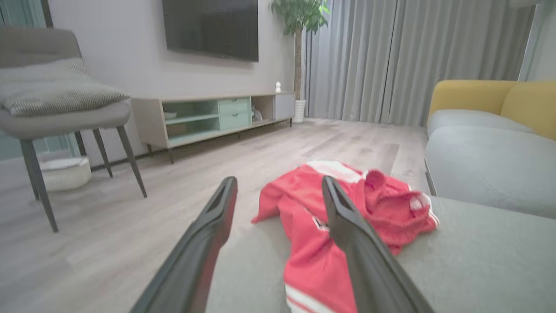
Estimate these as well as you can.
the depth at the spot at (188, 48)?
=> About 1.863 metres.
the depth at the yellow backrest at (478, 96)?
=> About 2.146 metres.
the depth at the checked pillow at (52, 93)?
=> About 0.843 metres.
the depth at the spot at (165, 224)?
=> About 0.965 metres.
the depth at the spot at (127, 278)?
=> About 0.688 metres.
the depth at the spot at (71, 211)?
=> About 1.061 metres.
